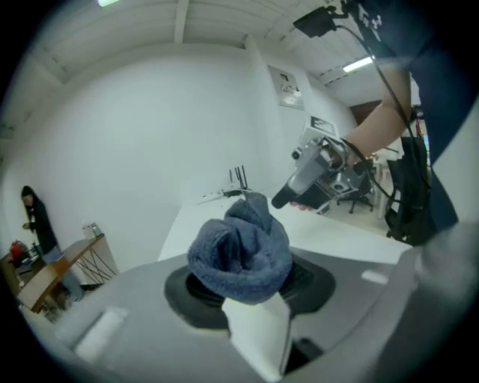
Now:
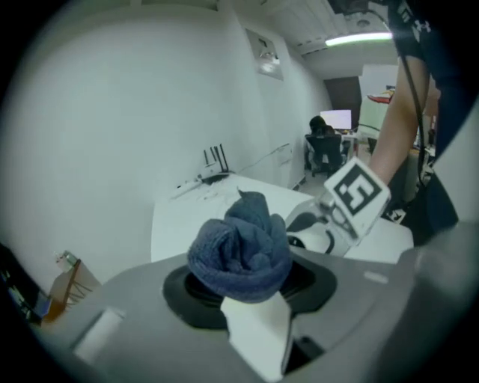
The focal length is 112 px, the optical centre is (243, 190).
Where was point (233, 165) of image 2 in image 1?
[253, 184]
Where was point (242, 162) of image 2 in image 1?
[263, 183]
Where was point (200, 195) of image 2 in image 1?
[219, 204]
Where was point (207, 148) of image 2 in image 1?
[232, 168]
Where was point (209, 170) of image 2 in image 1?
[230, 185]
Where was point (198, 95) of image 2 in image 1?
[229, 123]
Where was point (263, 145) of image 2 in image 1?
[283, 169]
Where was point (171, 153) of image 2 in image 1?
[201, 168]
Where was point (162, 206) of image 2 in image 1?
[186, 209]
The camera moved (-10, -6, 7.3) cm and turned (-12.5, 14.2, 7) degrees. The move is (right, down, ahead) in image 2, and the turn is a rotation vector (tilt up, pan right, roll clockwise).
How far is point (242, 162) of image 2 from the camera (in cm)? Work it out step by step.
Same point in image 1: (263, 183)
Lens distortion: small
Without the rotation = (263, 183) rotated by (12.5, -14.2, -7) degrees = (233, 157)
Disparity in x = 233 - 242 = -9 px, too small to triangulate
Depth by eye ≈ 113.7 cm
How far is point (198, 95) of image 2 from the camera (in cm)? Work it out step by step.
Same point in image 1: (229, 123)
Lens distortion: too large to triangulate
Depth by eye ≈ 70.5 cm
